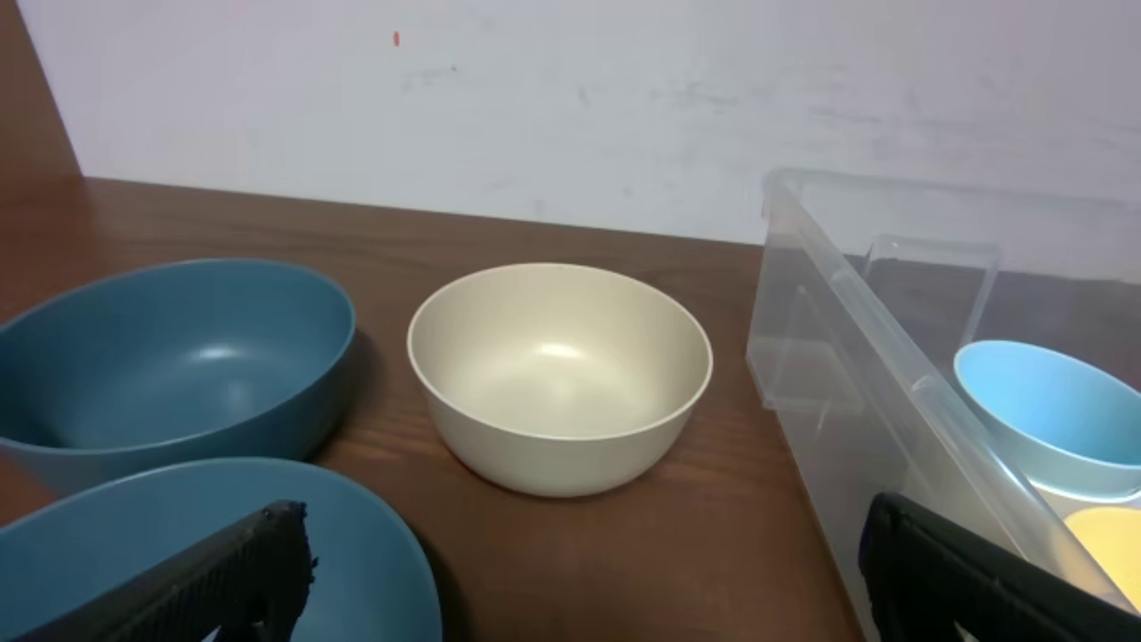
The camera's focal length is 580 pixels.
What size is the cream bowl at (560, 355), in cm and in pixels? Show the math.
True span ≈ 15.5 cm
Edge pixels: (421, 380), (708, 380)
Apparent span = 708 - 421 = 287 px
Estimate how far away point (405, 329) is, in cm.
43.0
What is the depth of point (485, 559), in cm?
27.4
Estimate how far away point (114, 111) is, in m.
0.594
